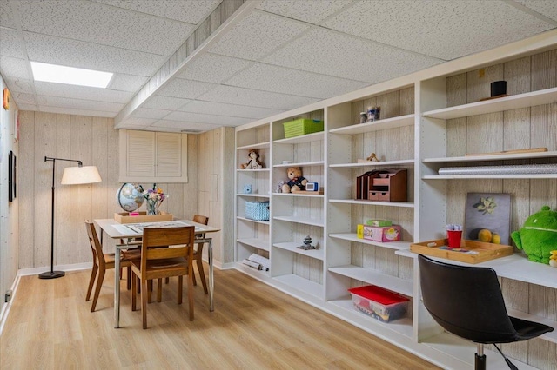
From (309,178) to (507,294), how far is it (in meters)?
2.37

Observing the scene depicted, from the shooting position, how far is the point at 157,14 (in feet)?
6.50

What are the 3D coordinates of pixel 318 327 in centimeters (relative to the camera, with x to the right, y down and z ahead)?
(36, 127, 317)

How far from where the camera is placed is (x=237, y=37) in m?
2.05

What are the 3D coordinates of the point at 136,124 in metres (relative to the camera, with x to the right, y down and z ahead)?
(-2.04, -0.87, 5.15)

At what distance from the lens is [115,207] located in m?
5.54

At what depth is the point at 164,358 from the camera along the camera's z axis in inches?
104

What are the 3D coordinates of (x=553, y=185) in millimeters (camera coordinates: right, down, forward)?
(1684, 3, 2195)

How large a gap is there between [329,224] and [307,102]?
128 cm

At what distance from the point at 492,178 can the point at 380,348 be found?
1.51 metres

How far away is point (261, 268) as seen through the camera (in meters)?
4.75

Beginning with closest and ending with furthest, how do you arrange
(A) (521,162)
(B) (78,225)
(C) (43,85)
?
(A) (521,162) → (C) (43,85) → (B) (78,225)

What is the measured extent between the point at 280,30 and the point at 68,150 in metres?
4.48

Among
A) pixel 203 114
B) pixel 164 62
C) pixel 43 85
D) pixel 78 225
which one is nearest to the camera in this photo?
pixel 164 62

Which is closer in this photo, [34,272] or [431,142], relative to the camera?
[431,142]

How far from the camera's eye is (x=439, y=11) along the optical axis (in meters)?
1.73

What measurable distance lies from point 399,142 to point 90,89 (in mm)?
3084

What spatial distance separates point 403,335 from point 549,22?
2240 millimetres

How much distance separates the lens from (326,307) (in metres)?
3.55

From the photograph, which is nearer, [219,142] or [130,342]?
[130,342]

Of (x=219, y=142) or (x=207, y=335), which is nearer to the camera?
(x=207, y=335)

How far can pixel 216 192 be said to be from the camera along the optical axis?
5.52m

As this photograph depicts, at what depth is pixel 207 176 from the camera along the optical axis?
586cm
